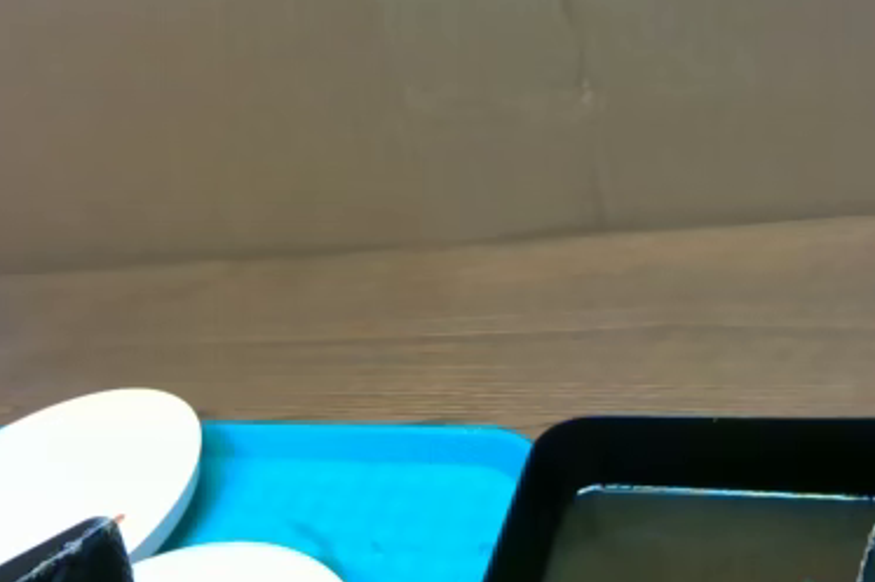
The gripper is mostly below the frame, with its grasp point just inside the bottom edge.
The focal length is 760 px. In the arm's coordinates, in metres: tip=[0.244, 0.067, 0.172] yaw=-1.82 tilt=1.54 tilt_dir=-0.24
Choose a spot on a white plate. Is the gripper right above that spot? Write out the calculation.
White plate: at (92, 458)
Spot straight below the gripper: below the picture
Error right in the picture ≈ -0.286 m
Error up in the picture ≈ 0.293 m
Picture right, in the arm's axes = (cos(yaw), sin(yaw)) = (cos(-1.82), sin(-1.82)) = (-0.247, -0.969)
Picture up, in the arm's axes = (-sin(yaw), cos(yaw)) = (0.969, -0.247)
Move = error right × picture right + error up × picture up = -0.286 × (-0.247, -0.969) + 0.293 × (0.969, -0.247) = (0.355, 0.205) m
Target = tip + move = (0.244, 0.067) + (0.355, 0.205) = (0.599, 0.272) m
Distance to move = √(0.355² + 0.205²) = 0.410 m
Lined up (within 0.02 m)? 0.410 ≥ 0.02, so no
